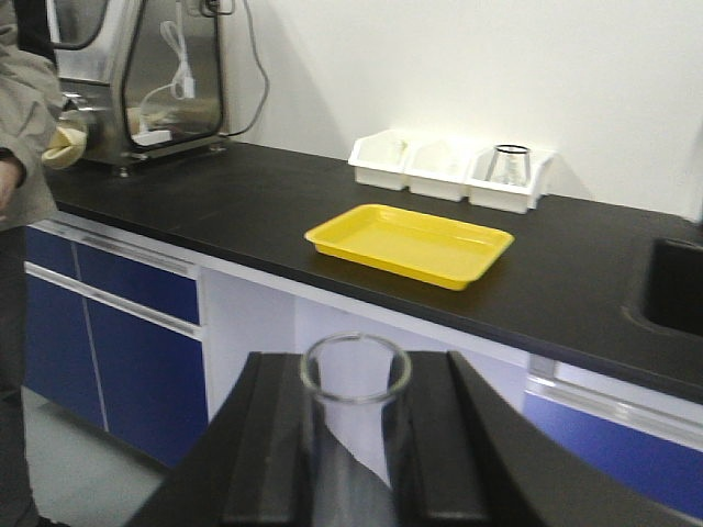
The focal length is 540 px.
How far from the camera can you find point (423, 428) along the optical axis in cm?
9.4

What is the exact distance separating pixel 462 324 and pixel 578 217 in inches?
23.53

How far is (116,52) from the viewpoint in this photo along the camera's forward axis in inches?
53.44

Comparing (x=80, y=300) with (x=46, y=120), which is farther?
(x=80, y=300)

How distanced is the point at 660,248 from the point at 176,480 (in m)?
1.257

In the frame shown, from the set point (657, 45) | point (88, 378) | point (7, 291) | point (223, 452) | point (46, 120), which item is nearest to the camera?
point (223, 452)

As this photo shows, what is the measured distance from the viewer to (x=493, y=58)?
4.644ft

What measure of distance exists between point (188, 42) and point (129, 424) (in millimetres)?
1094

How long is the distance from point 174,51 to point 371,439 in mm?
1668

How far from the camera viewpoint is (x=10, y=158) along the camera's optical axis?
2.967ft

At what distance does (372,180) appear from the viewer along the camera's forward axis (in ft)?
4.775

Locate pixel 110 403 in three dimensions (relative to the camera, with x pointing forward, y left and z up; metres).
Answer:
(1.501, 0.664, -0.433)

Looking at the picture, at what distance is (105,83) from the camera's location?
1.362 m

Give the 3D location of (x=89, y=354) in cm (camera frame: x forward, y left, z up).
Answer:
(147.2, 70.8, -29.1)

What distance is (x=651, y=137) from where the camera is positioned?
4.265 ft

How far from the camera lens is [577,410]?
31.76 inches

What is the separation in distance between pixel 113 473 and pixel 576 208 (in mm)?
1431

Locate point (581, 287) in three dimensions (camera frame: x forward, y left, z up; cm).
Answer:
(93.5, -39.3, -7.0)

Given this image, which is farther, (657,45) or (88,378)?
(88,378)

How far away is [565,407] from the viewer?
814 mm

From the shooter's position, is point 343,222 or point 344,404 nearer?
point 344,404

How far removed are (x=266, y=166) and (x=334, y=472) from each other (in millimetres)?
1566

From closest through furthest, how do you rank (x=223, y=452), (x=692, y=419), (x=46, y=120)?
(x=223, y=452), (x=692, y=419), (x=46, y=120)
